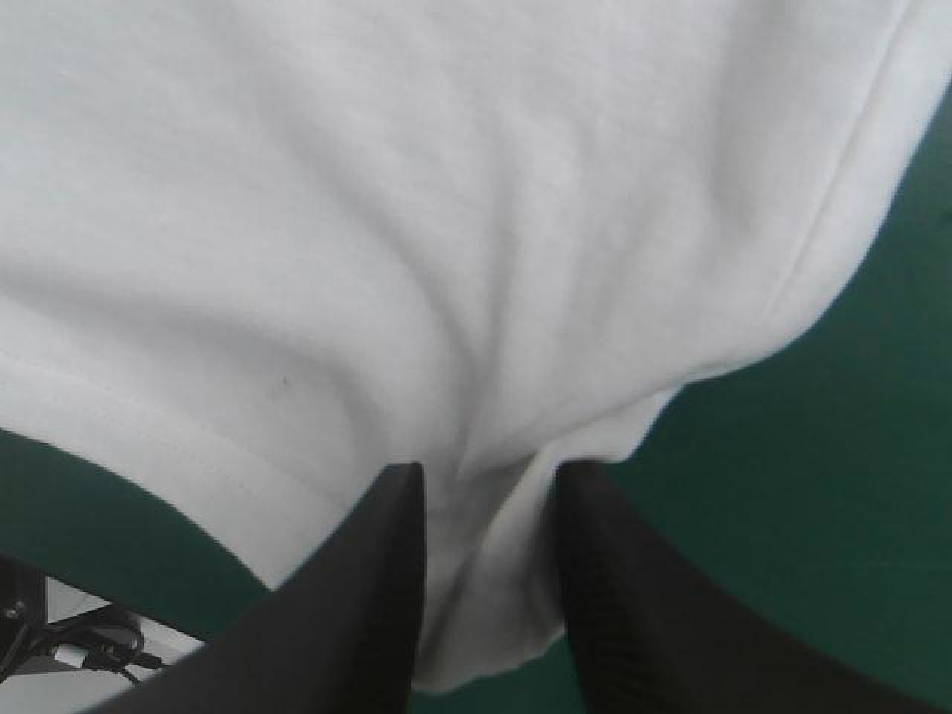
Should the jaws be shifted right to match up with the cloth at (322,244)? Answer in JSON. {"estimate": false}
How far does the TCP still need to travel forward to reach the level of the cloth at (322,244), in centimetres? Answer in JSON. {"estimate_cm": 3.5}
